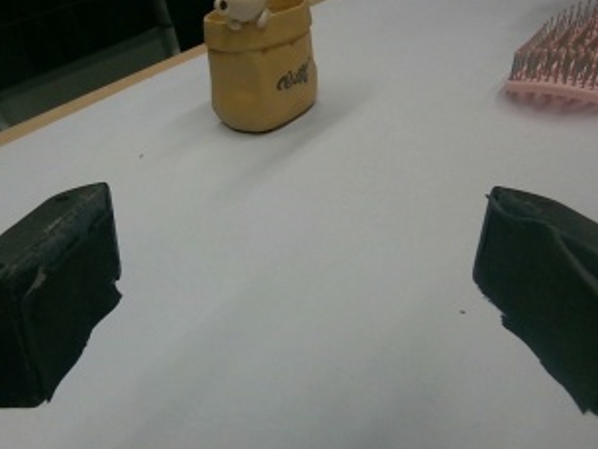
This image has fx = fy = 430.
[request] the brush seen at (587, 55) or the point at (287, 246) nearer to camera
[reply] The point at (287, 246).
[request] Which sits closer to the camera, the point at (69, 259) or the point at (467, 38), in this frame?
[reply] The point at (69, 259).
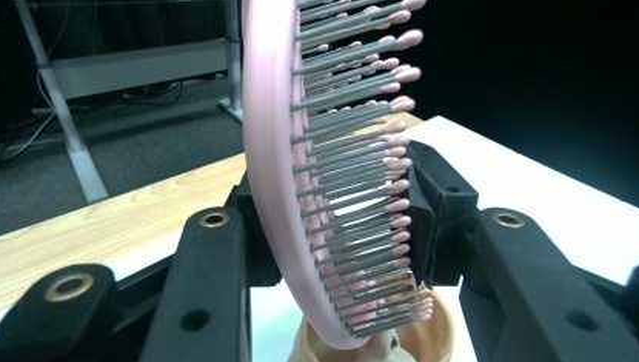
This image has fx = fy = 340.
[request] the point at (79, 167) or the point at (425, 268) nearer to camera
[reply] The point at (425, 268).
[request] Which sits closer to the camera, the point at (584, 237) or the point at (342, 245), in this frame?
[reply] The point at (342, 245).
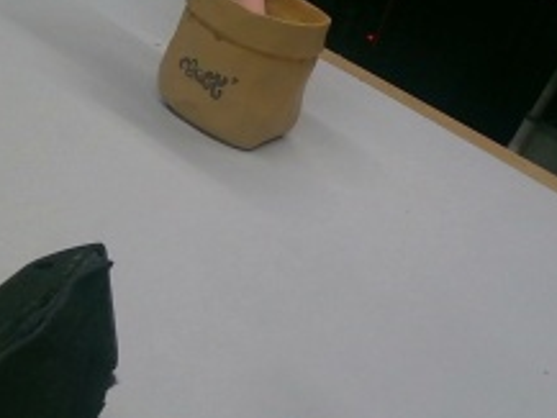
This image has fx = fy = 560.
[request] the point at (75, 352) or the pot seen at (239, 47) nearer to camera
[reply] The point at (75, 352).
[request] Which sits closer to the camera, the point at (88, 326) or the point at (478, 219), in this frame?
[reply] The point at (88, 326).
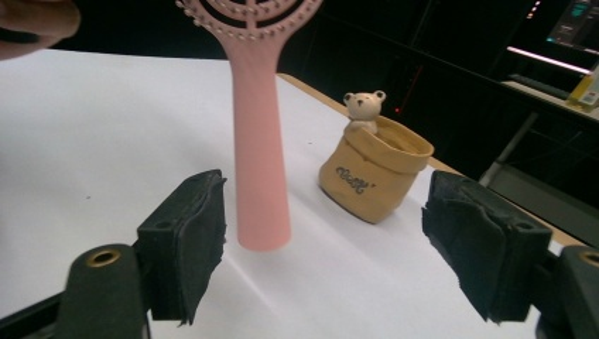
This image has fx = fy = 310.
[request] the bear seen at (363, 108) or the pink handle seen at (260, 154) nearer to camera
[reply] The pink handle.
[request] Which sits closer to the camera, the pot seen at (370, 175) or the point at (195, 222), in this frame?
[reply] The point at (195, 222).
